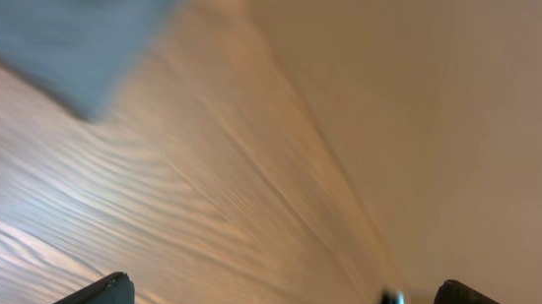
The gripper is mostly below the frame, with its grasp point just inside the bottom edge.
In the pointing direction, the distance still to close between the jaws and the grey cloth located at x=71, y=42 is 20.7 cm.
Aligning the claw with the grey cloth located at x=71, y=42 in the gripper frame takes 17.3 cm to the left and 5.8 cm up.
